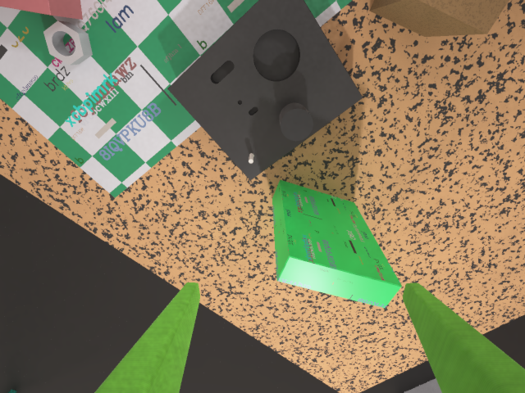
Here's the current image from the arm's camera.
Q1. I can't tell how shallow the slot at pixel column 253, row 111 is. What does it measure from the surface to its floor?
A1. 7mm.

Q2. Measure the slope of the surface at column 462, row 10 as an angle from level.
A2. 0 deg.

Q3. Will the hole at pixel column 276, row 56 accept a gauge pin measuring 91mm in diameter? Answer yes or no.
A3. No.

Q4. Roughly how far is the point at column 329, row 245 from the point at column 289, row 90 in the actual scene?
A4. 147mm.

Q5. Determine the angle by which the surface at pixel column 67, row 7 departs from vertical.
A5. 0 deg.

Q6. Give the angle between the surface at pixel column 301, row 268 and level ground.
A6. 0 deg.

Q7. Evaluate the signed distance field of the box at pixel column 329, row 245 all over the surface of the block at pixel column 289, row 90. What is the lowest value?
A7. 35mm.

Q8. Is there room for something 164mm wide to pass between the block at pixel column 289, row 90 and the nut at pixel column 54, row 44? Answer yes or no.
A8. No.

